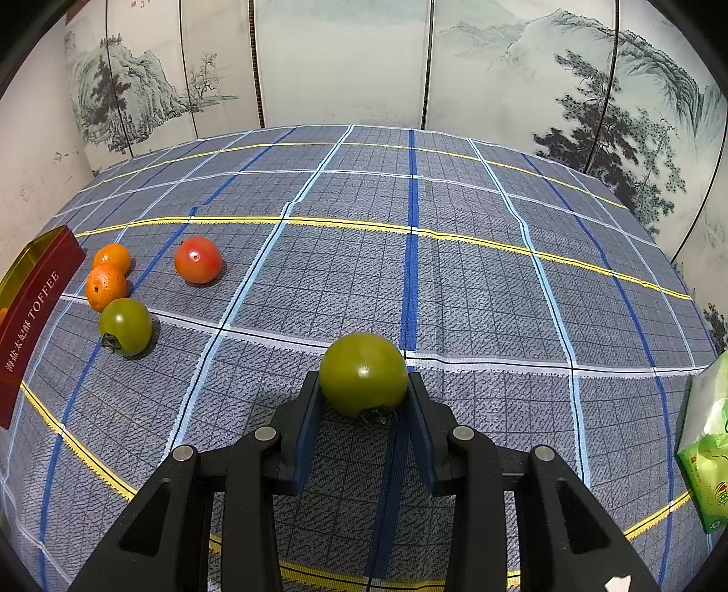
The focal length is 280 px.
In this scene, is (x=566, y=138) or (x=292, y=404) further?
(x=566, y=138)

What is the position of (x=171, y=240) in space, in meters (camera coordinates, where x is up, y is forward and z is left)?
(0.063, 0.207, 0.173)

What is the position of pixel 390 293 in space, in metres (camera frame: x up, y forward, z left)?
(0.009, 0.166, -0.017)

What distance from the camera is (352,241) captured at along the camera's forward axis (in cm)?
19.7

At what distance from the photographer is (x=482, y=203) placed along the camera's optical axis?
0.800ft

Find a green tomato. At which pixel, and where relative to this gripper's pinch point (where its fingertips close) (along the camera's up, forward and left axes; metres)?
(363,372), offset (0.014, -0.032, 0.000)

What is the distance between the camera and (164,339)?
0.142 m

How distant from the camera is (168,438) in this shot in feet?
0.343

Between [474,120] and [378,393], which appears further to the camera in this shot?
[474,120]

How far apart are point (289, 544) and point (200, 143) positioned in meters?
0.633

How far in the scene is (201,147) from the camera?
15.89 inches

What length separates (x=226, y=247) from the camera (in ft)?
0.643

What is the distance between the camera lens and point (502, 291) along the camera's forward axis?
168 millimetres

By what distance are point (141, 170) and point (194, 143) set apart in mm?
129

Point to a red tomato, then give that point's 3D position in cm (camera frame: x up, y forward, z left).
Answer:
[198,260], at (3.1, 15.5, 10.4)

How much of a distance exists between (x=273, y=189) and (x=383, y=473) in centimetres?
26.3

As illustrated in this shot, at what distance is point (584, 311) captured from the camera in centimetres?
15.8

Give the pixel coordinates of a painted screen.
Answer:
(346, 59)

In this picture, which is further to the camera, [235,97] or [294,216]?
[235,97]

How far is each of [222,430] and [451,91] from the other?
2.757 ft
